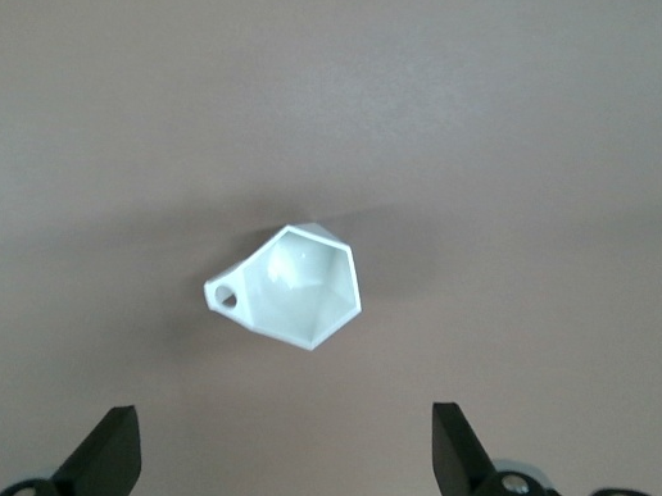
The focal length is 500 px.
**What's the as-the-crow-flies distance from the spot at pixel x=426, y=100 to the spot at pixel x=27, y=392 in metres? Number only.**
0.442

**What's the as-the-crow-flies distance from the spot at pixel x=294, y=365 to the spot at pixel x=252, y=162 in metres? Number only.**
0.185

**What's the as-the-crow-flies distance from the spot at pixel x=654, y=495 to the spot at pixel x=67, y=101 in metres? Number only.**
0.642

**camera distance: the spot at pixel x=654, y=495 less than the spot at pixel x=252, y=162? Answer yes or no.**
no

**Is the spot at pixel x=67, y=101 more than 0.23 m from where the picture was taken? Answer yes or no.**
yes

**What's the depth of the spot at pixel x=294, y=365 in this frame in metres? Number only.**
0.451

